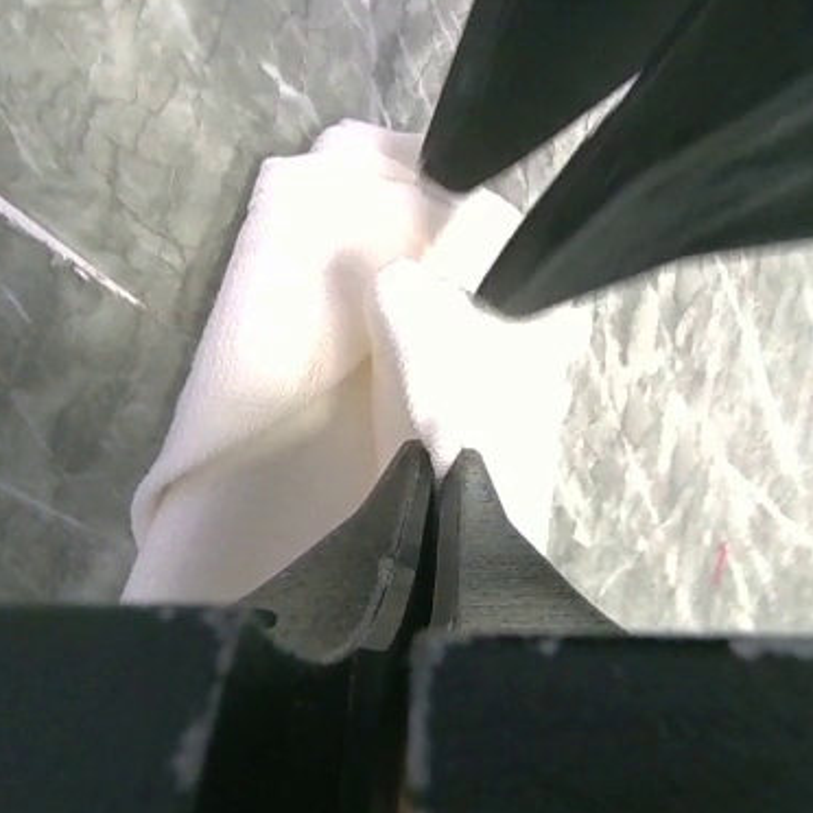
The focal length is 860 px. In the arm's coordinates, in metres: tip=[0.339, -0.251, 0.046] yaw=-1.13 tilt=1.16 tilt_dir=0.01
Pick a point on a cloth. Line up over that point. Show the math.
Cloth: at (344, 348)
Going straight down, the gripper lands at: (365, 464)
Gap right in the image ≈ -0.006 m
Gap up in the image ≈ 0.023 m
Image right, in the arm's axes = (cos(yaw), sin(yaw)) = (cos(-1.13), sin(-1.13)) = (0.427, -0.904)
Image up, in the arm's axes = (-sin(yaw), cos(yaw)) = (0.904, 0.427)
Move = gap right · image right + gap up · image up = -0.006 · (0.427, -0.904) + 0.023 · (0.904, 0.427) = (0.018, 0.015) m
Goal = tip + move = (0.339, -0.251) + (0.018, 0.015) = (0.357, -0.236) m
Length of the move = √(0.018² + 0.015²) = 0.023 m
Lined up before the move (within 0.02 m)? 0.023 ≥ 0.02, so no
